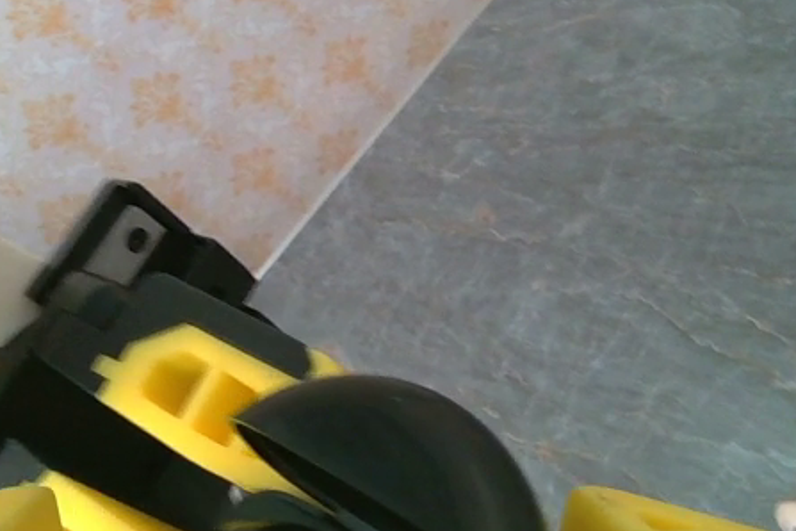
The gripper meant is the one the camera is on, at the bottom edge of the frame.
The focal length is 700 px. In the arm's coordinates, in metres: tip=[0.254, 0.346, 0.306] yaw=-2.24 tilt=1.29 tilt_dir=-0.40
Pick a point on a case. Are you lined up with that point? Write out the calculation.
Case: pixel (399, 503)
Going straight down, the gripper lands at: (310, 518)
Error right in the image ≈ 0.021 m
Error up in the image ≈ -0.007 m (measured parallel to the ground, though from here the point appears above the landing spot)
Image right, in the arm's axes = (cos(yaw), sin(yaw)) = (cos(-2.24), sin(-2.24)) = (-0.620, -0.784)
Image up, in the arm's axes = (-sin(yaw), cos(yaw)) = (0.784, -0.620)
Move = error right × image right + error up × image up = 0.021 × (-0.620, -0.784) + (-0.007) × (0.784, -0.620) = (-0.019, -0.012) m
Goal = tip + move = (0.254, 0.346) + (-0.019, -0.012) = (0.235, 0.334) m
Distance to move = √((-0.019)² + (-0.012)²) = 0.022 m
Lined up (within 0.02 m)? 0.022 ≥ 0.02, so no
